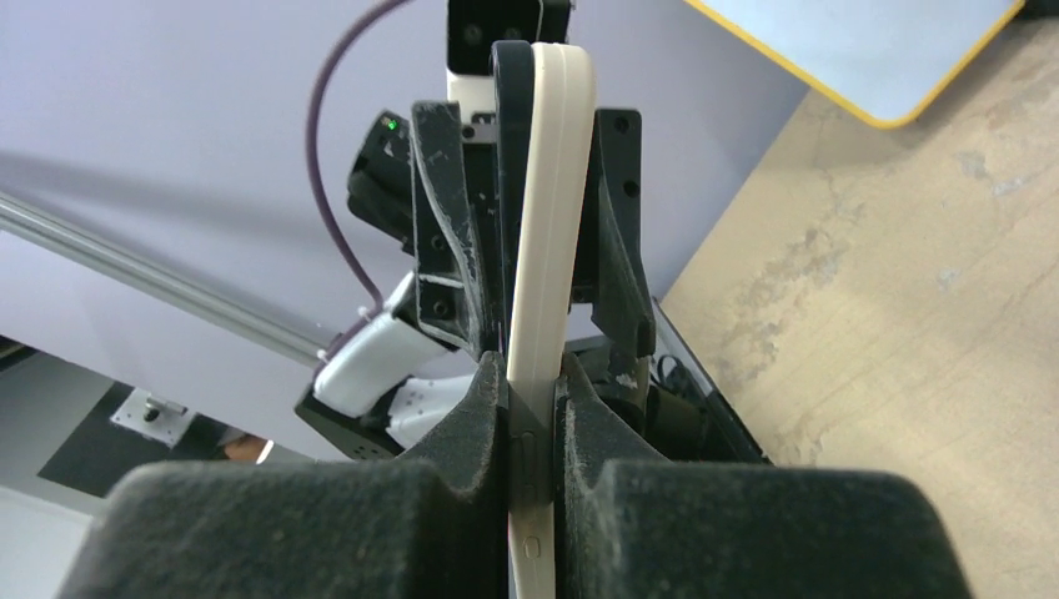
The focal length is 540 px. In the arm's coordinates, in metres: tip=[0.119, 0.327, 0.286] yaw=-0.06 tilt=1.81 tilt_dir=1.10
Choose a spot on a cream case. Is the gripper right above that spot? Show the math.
Cream case: at (551, 225)
Going straight down, the gripper lands: below the picture
Offset right in the picture ≈ 0.040 m
Offset up in the picture ≈ -0.024 m (measured parallel to the ground, though from here the point appears above the landing spot)
Picture right, in the arm's axes = (cos(yaw), sin(yaw)) = (cos(-0.06), sin(-0.06)) = (0.998, -0.060)
Picture up, in the arm's axes = (-sin(yaw), cos(yaw)) = (0.060, 0.998)
Move = offset right · picture right + offset up · picture up = 0.040 · (0.998, -0.060) + (-0.024) · (0.060, 0.998) = (0.038, -0.026) m
Goal = tip + move = (0.119, 0.327) + (0.038, -0.026) = (0.157, 0.301) m
Distance to move = √(0.038² + (-0.026)²) = 0.046 m
Lined up (within 0.02 m)? 0.046 ≥ 0.02, so no
